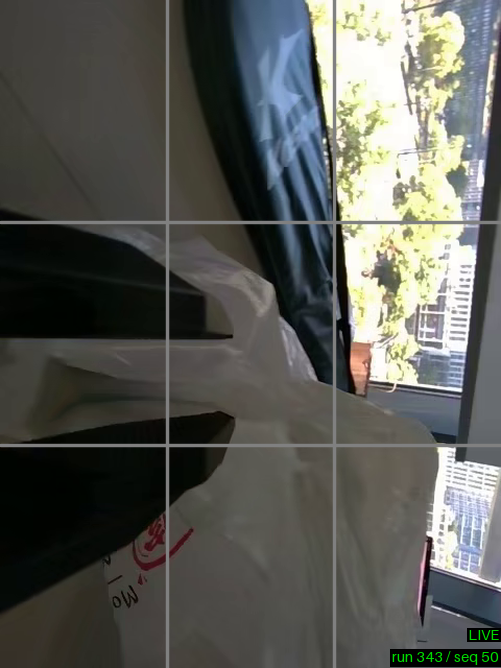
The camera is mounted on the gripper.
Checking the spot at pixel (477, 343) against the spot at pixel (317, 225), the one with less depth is the spot at pixel (317, 225).
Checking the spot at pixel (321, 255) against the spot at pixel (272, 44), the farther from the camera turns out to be the spot at pixel (321, 255).
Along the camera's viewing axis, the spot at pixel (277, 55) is 16 inches out.
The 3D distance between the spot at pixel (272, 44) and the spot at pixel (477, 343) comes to 24 inches.
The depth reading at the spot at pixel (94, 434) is 3 inches.
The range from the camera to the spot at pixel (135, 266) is 3 inches.
